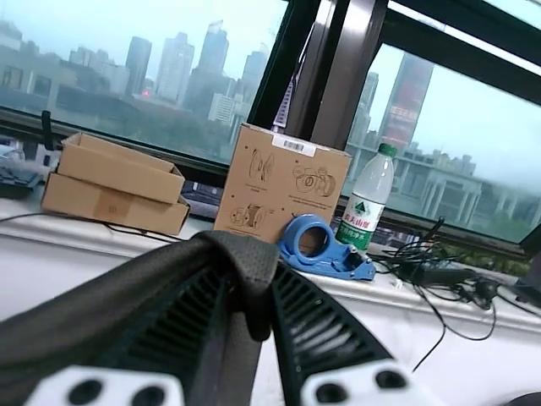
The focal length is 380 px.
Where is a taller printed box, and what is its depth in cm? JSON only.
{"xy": [282, 177], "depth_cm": 61.7}
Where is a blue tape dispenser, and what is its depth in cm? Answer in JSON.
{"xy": [339, 260], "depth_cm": 63.3}
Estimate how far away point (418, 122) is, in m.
0.969
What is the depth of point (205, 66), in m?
0.838
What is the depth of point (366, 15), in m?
0.709
